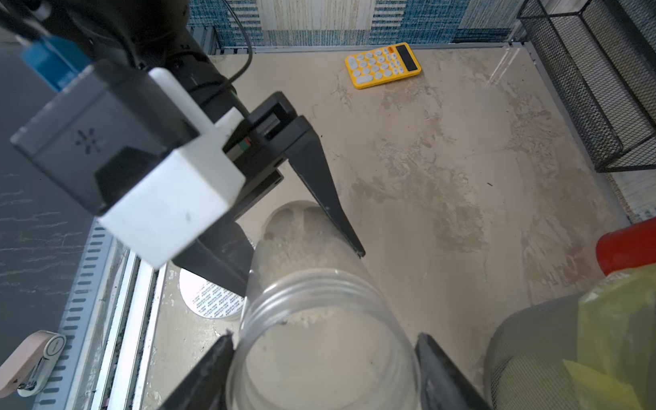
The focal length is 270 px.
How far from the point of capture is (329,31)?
0.64 metres

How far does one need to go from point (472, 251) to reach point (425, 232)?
0.07m

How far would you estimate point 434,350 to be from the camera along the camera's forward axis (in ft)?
0.28

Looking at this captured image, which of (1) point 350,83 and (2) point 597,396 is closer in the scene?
(2) point 597,396

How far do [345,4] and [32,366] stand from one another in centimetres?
75.3

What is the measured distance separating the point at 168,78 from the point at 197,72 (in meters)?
0.08

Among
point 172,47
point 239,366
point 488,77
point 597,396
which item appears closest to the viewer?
point 239,366

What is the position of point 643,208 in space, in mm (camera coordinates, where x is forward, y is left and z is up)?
(444, -508, -5)

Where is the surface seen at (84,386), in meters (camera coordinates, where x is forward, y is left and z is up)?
(0.333, 0.304, -0.212)

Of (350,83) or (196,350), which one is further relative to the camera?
(350,83)

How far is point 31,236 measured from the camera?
0.40m

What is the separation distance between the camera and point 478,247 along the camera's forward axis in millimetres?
418

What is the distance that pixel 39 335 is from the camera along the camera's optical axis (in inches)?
12.87

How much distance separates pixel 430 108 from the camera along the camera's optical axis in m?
0.53

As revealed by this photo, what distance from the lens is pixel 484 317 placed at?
14.87 inches

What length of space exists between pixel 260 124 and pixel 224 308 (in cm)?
18.6

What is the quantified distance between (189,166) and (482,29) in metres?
0.81

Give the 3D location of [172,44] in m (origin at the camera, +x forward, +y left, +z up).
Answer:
(0.151, 0.089, 0.085)

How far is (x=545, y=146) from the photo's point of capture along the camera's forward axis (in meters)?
0.50

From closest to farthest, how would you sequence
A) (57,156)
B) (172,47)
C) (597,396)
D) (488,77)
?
(57,156) → (172,47) → (597,396) → (488,77)

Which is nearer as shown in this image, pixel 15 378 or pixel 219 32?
pixel 15 378

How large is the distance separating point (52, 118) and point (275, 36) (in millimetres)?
684

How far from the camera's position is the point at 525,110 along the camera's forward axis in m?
0.53
